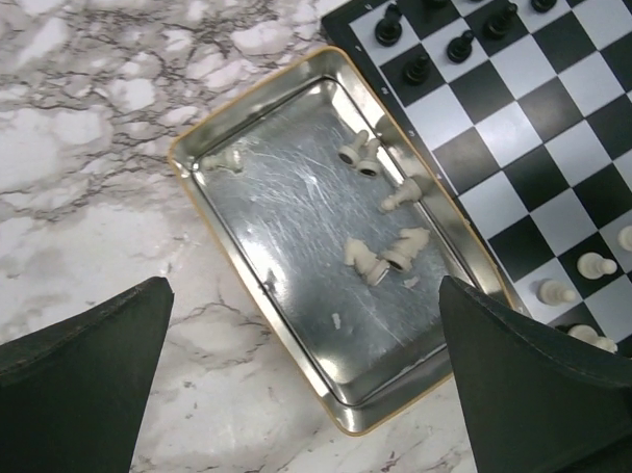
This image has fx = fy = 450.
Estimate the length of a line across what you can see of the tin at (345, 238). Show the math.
Actual size ~ 19.3 cm
Opposite edges: (246, 92), (443, 382)
Size in pixels = sqrt((443 - 246)**2 + (382 - 92)**2) = 351 px
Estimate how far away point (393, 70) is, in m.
0.281
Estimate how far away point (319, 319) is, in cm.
28.4
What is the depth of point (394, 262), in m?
0.274
